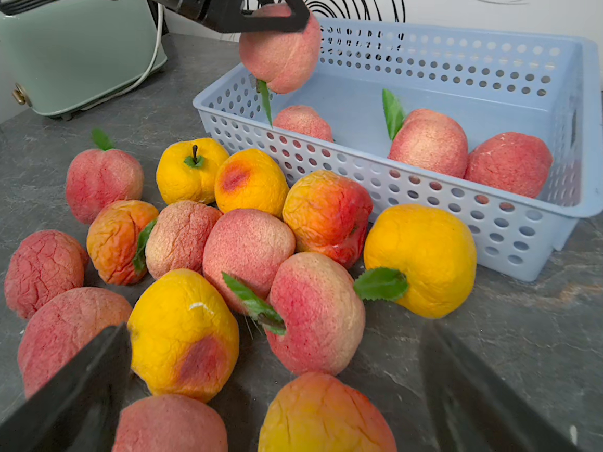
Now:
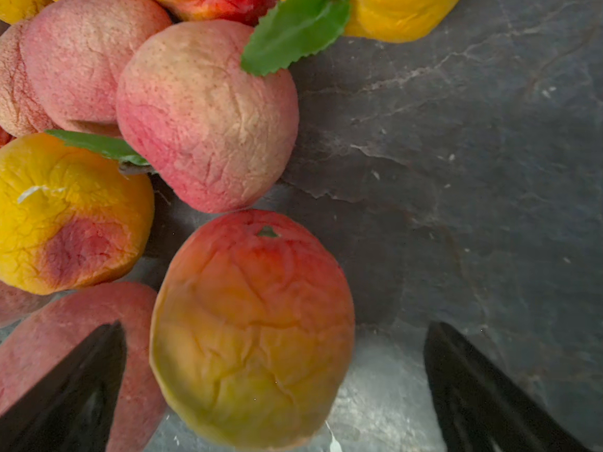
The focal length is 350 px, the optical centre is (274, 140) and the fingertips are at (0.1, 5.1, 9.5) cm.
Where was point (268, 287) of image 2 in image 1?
[366, 414]
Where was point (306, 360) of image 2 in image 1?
out of view
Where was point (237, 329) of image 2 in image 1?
[350, 428]
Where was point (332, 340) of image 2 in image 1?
out of view
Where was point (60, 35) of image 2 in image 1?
[254, 228]
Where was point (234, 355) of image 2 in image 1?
[348, 443]
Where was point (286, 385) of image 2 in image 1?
out of view
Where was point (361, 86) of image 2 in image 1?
[394, 335]
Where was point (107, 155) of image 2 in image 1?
[248, 305]
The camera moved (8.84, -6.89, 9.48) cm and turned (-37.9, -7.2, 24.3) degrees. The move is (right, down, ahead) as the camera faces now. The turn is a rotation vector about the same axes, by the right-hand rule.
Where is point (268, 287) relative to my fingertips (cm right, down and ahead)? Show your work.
Same point in image 1: (366, 414)
Lens distortion: small
With the camera's turn undone = (366, 414) rotated by (37.9, 7.2, -24.3) degrees = (438, 93)
Disparity in y = 93 - 287 = -194 px
Pixels from centre = 93 - 140 = -47 px
Depth = (focal length * move down - pixels from centre * move ahead) / disparity = (350 * (-6.89) - (-47) * 9.48) / (-194) = (-2411.5 - (-445.56)) / (-194) = -1965.94 / (-194) = 10.1 cm
Right of the camera ~ -0.2 cm
Down from the camera ~ 4.0 cm
Offset = (right, down, depth) - fingertips = (-0.2, 4.0, 10.1) - (0.1, 5.1, 9.5) = (-0.3, -1.1, 0.6) cm
Would closing now pinch that exact spot? maybe
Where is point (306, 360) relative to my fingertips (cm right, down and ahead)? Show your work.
Same point in image 1: out of view, so can't triangulate
Depth by eye ~ 9.2 cm
Right of the camera ~ 0.9 cm
Down from the camera ~ 5.4 cm
Offset = (right, down, depth) - fingertips = (0.9, 5.4, 9.2) - (0.1, 5.1, 9.5) = (0.8, 0.3, -0.3) cm
Would closing now pinch that exact spot? yes
